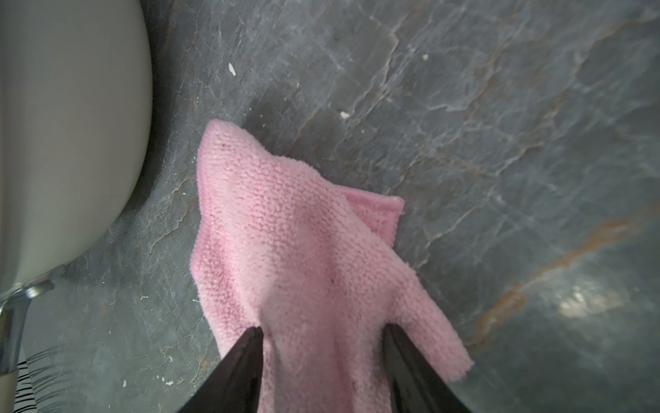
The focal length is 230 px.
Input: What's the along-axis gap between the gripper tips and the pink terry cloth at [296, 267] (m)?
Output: around 0.010 metres
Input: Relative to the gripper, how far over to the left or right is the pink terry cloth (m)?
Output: 0.011 metres to the left
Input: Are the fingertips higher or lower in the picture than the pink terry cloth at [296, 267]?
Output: lower
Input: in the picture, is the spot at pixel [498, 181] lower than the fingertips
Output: no
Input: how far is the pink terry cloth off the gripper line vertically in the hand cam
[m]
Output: 0.026 metres up
